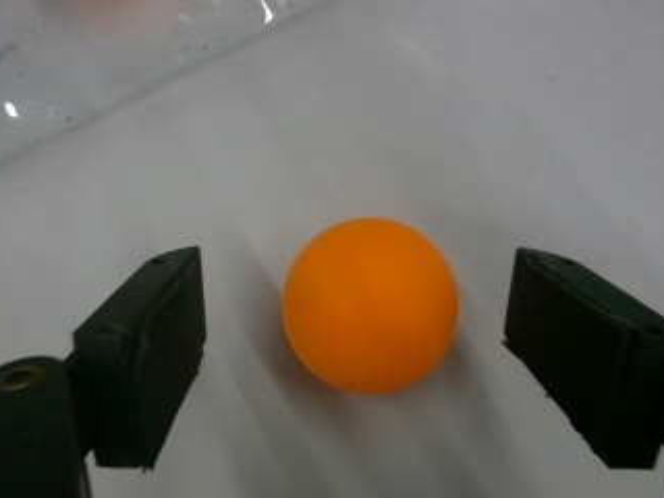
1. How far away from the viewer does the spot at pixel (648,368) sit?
Looks like 6.5 centimetres.
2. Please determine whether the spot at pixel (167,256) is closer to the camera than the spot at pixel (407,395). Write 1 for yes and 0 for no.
1
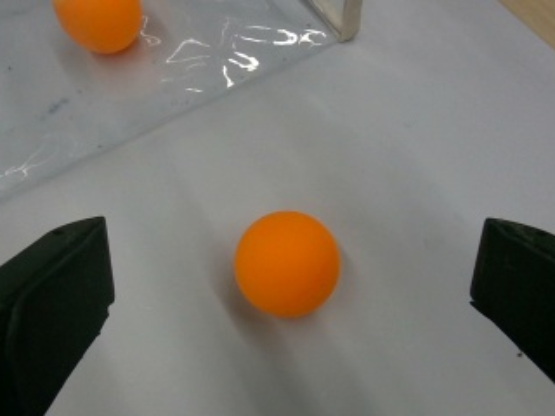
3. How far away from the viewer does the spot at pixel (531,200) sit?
Looks like 18.4 centimetres.
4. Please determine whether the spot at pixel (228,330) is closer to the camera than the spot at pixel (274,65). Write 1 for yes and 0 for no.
1
